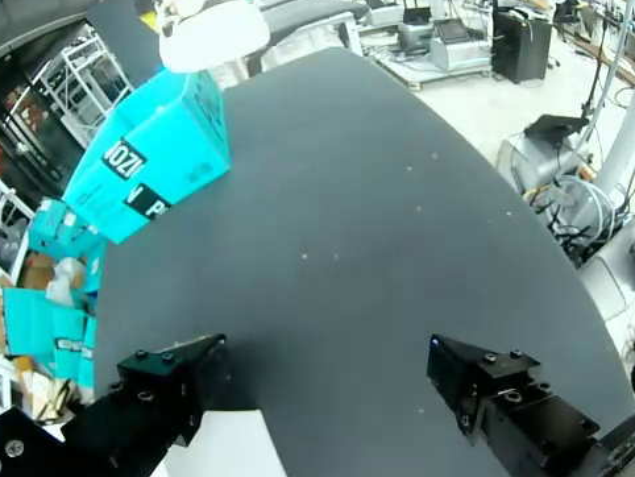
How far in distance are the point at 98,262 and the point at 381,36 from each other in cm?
331.3

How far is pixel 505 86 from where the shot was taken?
4.889 ft

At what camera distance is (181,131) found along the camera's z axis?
35.5 cm

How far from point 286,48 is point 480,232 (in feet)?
11.406

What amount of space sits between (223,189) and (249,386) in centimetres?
29.9

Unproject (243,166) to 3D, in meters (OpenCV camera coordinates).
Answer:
(-0.123, -0.119, 0.439)

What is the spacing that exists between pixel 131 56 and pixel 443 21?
208.3 centimetres

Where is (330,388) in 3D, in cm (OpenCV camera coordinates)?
(1.0, 13.6, 22.8)

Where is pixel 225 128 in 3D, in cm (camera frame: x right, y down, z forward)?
(-19.5, -23.3, 53.6)

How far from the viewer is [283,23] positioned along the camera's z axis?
1070 mm

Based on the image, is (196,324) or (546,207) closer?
(196,324)

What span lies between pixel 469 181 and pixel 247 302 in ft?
0.991

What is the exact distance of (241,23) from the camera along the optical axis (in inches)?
6.57

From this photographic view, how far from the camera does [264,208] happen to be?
0.371 m

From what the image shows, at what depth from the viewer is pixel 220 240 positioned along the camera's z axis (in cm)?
36.4

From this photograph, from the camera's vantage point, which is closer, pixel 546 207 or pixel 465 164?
pixel 465 164

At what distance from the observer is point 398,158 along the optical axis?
352 mm

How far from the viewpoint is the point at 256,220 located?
364 mm

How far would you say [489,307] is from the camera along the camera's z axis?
0.222 meters

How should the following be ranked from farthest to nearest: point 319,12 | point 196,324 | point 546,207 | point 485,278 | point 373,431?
point 319,12, point 546,207, point 196,324, point 485,278, point 373,431

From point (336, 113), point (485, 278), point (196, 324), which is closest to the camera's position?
point (485, 278)

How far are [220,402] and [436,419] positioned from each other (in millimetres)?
215

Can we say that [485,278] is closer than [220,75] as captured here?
Yes
